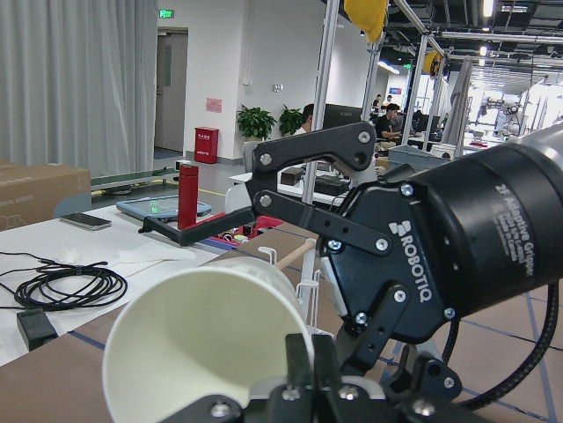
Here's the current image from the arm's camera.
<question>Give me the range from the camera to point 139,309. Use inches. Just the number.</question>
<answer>6.8</answer>
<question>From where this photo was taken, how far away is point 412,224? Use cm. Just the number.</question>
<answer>19.3</answer>
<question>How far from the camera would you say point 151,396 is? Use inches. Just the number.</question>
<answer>7.0</answer>
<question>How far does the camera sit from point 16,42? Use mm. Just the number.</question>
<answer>3228</answer>
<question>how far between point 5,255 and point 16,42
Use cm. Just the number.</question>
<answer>296.0</answer>
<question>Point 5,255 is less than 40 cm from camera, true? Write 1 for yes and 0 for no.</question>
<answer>0</answer>
